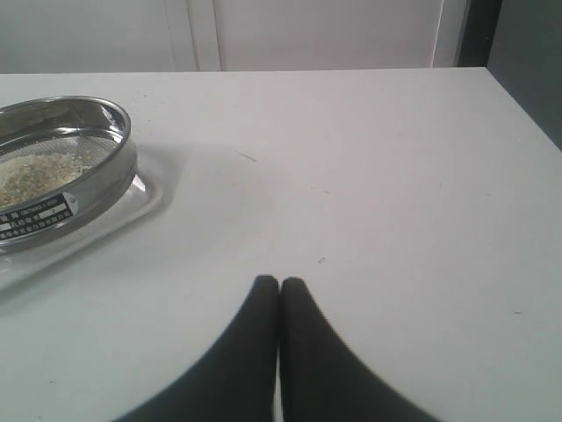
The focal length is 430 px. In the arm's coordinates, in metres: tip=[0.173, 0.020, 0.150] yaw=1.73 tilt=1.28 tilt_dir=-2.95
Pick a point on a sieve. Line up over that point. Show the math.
Sieve: pixel (83, 189)
Spot straight below the gripper: below the picture
Error right in the picture: about -0.183 m
Error up in the picture: about 0.235 m
Picture right, in the arm's axes = (cos(yaw), sin(yaw)) = (cos(1.73), sin(1.73)) = (-0.159, 0.987)
Picture up, in the arm's axes = (-sin(yaw), cos(yaw)) = (-0.987, -0.159)
Move = error right * picture right + error up * picture up = -0.183 * (-0.159, 0.987) + 0.235 * (-0.987, -0.159) = (-0.203, -0.218) m
Goal = tip + move = (0.173, 0.020) + (-0.203, -0.218) = (-0.030, -0.198) m
Distance to move = sqrt((-0.203)^2 + (-0.218)^2) = 0.298 m
Lined up already (within 0.02 m)? 0.298 >= 0.02, so no
